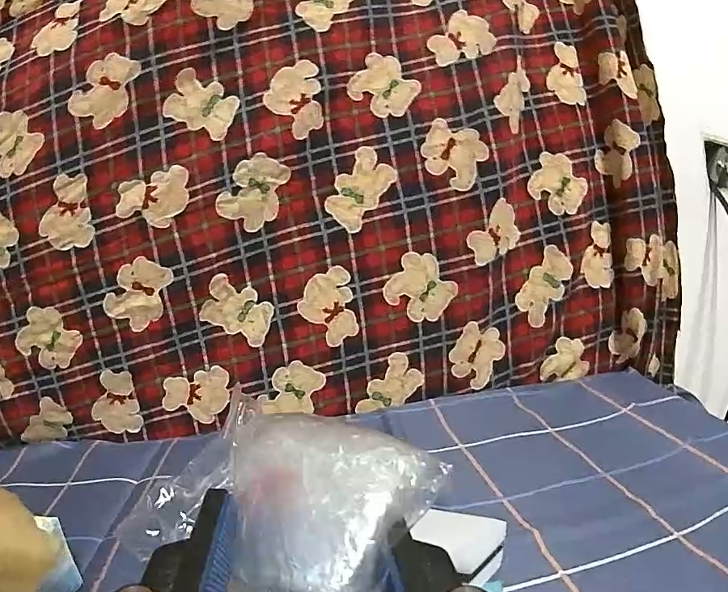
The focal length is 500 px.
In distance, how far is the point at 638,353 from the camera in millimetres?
537

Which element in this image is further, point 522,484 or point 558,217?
point 558,217

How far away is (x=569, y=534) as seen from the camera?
26.6 cm

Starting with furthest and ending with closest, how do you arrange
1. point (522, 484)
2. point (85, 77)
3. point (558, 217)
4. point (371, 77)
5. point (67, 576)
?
point (558, 217) > point (371, 77) > point (85, 77) > point (522, 484) > point (67, 576)

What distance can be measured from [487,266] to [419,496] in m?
0.44

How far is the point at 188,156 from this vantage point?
444 mm

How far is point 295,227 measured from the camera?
1.592ft

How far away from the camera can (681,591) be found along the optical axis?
0.633 ft

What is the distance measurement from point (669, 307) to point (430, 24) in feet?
1.38

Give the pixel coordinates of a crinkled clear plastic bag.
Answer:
[320, 513]

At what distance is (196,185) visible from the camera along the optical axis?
44.9 cm

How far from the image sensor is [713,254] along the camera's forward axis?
0.58m

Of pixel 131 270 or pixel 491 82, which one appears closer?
pixel 131 270

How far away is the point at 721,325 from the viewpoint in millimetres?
592

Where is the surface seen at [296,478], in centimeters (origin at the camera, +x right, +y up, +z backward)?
(-1.4, -3.9, -10.0)

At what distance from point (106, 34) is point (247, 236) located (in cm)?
25.8

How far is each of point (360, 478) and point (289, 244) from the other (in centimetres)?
40.6

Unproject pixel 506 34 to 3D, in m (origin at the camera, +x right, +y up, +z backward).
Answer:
(0.162, 0.288, -0.475)
